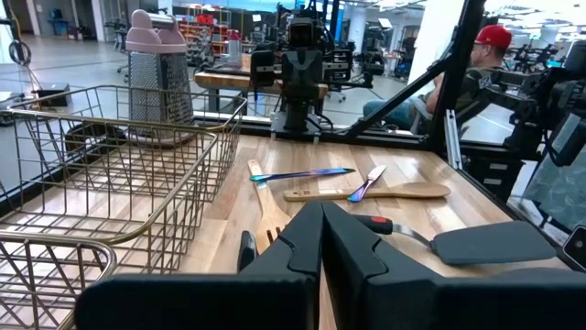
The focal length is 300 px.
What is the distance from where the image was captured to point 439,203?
0.532m

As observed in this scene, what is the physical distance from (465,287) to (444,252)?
1.274 feet

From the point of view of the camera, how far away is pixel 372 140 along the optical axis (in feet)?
2.668

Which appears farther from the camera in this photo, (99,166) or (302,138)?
(302,138)

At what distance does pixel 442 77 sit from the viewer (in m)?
0.758

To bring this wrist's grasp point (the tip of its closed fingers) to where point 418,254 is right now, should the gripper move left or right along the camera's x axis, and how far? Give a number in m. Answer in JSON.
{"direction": "right", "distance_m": 0.148}

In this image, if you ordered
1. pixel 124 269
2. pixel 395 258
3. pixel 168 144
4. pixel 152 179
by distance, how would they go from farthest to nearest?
1. pixel 168 144
2. pixel 152 179
3. pixel 124 269
4. pixel 395 258

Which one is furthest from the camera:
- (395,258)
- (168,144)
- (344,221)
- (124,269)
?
(168,144)

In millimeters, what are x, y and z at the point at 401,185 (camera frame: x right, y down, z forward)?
(204, 34, 571)

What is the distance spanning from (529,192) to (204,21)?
398.2 cm

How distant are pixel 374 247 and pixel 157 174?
0.526 m

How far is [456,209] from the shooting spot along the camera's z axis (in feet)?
1.678

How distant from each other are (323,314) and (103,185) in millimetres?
407

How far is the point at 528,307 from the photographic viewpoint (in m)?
0.035

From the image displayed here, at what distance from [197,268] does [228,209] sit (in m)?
0.130

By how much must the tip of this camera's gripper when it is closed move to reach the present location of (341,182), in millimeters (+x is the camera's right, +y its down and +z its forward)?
(78, 9, 465)

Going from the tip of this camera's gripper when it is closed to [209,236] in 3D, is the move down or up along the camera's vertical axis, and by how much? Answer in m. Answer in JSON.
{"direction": "down", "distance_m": 0.070}

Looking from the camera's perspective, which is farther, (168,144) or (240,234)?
(168,144)

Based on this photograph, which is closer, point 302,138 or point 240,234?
point 240,234

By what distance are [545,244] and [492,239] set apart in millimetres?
54

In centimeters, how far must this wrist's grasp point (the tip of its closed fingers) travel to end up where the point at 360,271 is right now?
4.8

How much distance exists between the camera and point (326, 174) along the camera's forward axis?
1.967 feet

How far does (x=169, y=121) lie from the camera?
2.048ft

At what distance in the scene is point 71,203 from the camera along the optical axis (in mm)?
429

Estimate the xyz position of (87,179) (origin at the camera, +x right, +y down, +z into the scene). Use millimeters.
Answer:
(-324, 17, 458)

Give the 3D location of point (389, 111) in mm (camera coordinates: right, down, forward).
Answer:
(250, -150, 786)

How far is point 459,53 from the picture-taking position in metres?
0.719
